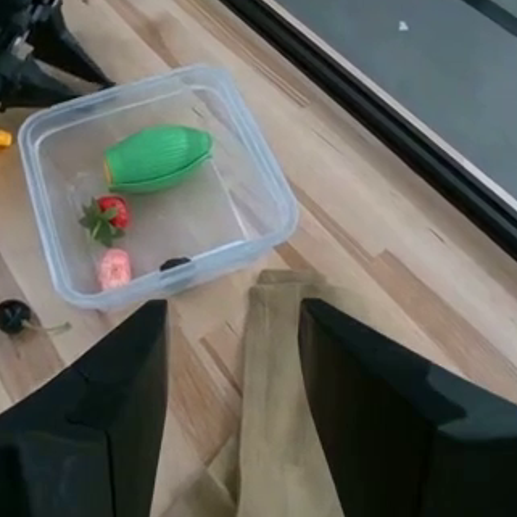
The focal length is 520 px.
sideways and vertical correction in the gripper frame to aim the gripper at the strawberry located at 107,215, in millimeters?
The gripper should go 74 mm to the left and 72 mm down.

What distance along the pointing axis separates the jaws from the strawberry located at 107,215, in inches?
I'd say 10.9 in.

